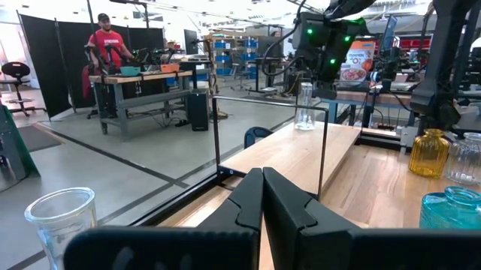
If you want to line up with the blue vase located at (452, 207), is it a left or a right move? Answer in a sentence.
From the hand's current position, the blue vase located at (452, 207) is to the right.
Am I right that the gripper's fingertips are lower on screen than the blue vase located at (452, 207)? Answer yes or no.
No.
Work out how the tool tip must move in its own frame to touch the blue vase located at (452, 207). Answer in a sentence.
Using the gripper's own axes, the move from the fingertips to the blue vase located at (452, 207) is 23.7 centimeters right, 12.0 centimeters down and 14.3 centimeters forward.
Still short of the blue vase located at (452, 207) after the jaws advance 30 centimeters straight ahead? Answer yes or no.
No
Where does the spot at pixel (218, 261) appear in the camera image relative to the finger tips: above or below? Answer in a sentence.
The spot at pixel (218, 261) appears below the finger tips in the camera image.
